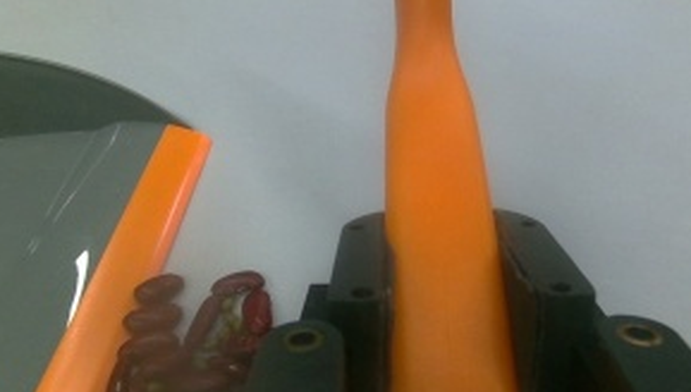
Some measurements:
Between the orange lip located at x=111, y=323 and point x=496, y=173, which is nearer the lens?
orange lip located at x=111, y=323
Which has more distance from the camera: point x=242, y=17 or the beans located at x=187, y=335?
point x=242, y=17
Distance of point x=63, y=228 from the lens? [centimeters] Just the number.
18.3
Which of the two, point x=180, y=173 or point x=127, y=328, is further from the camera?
point x=180, y=173
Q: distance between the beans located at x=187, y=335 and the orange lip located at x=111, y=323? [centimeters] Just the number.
2.4
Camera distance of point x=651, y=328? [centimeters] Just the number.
6.6
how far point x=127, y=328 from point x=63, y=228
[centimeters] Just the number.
4.8
